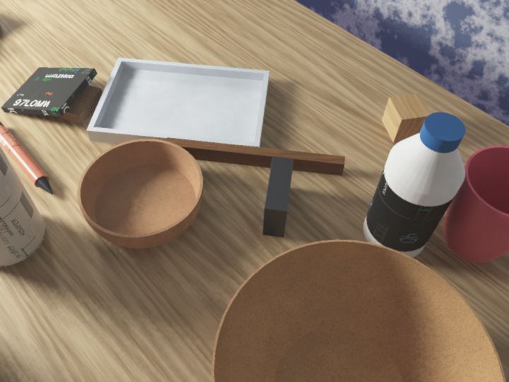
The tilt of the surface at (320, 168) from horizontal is 90°.
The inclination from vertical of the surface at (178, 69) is 4°.
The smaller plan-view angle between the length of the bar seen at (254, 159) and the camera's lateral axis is 7°.
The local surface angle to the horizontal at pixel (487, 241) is 83°.
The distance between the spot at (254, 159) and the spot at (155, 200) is 11.2 cm.
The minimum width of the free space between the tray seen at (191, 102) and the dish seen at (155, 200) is 1.9 cm.
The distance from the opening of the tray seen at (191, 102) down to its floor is 1.1 cm.
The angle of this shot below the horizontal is 53°.
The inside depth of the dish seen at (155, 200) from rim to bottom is 3.0 cm.
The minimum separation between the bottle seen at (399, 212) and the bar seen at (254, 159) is 5.2 cm.
